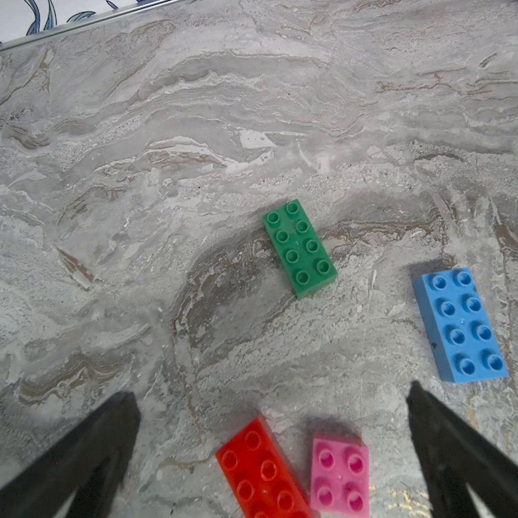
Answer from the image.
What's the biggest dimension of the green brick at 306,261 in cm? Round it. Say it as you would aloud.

Six centimetres.

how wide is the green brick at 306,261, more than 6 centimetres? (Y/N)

N.

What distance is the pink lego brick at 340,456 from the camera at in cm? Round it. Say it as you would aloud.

Seventeen centimetres.

